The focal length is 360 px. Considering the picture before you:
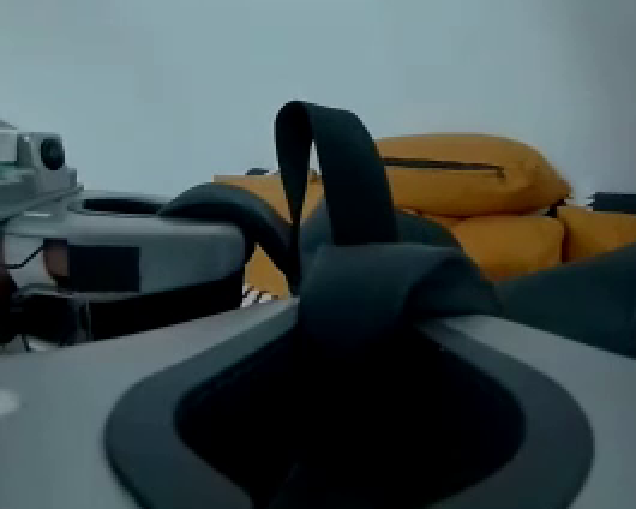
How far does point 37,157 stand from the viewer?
0.163 meters

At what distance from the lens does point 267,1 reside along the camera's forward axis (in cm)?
61.9

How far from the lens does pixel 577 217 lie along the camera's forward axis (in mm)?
379

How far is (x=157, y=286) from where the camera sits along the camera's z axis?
0.148m

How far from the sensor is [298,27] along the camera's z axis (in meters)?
0.616

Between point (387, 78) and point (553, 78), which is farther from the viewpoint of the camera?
point (387, 78)

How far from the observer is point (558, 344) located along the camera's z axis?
7.7 cm

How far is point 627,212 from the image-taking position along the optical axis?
422mm

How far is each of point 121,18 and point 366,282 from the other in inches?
59.87

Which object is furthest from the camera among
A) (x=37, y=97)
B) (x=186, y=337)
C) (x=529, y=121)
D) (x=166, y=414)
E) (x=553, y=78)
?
(x=37, y=97)

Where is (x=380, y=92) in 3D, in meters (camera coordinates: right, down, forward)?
(0.111, -0.289, 0.601)

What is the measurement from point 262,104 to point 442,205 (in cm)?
56.1

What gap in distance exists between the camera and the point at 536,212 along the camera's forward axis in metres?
0.442

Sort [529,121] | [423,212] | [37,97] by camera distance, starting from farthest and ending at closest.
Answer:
[37,97], [423,212], [529,121]

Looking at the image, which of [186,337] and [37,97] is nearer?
[186,337]

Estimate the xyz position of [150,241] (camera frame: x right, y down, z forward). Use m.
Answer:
(-0.066, -0.003, 0.143)

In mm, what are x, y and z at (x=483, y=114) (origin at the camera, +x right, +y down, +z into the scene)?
(261, -210, 501)

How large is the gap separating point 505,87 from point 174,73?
1.041m

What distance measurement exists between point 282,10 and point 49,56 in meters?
1.524

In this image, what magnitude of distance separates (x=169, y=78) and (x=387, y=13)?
910 mm

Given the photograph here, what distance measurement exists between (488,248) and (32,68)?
2021 millimetres

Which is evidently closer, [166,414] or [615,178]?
[166,414]

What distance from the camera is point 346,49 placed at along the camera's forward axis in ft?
1.906
